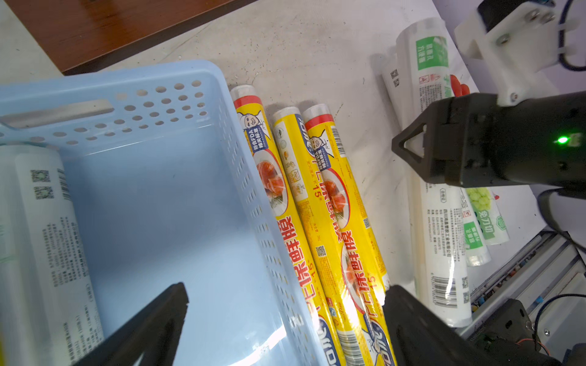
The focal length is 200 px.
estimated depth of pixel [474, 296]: 31.7 cm
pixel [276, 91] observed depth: 29.0 cm
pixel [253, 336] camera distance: 21.7 cm
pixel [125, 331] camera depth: 6.5 cm
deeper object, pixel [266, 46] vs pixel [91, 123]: pixel [266, 46]
